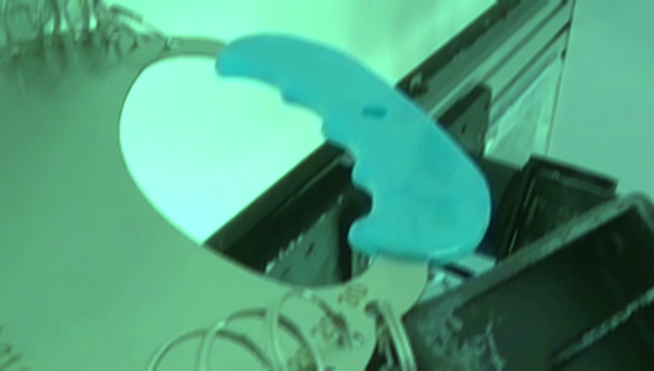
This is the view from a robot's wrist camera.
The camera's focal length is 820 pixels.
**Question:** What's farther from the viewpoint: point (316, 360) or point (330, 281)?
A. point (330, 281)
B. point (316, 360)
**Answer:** A

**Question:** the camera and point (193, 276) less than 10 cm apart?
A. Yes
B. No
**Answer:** B

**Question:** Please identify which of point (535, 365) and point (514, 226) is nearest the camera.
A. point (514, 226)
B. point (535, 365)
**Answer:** B

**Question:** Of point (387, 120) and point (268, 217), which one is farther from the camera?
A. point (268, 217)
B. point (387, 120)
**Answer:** A

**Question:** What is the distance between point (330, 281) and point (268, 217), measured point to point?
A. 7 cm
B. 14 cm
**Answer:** A

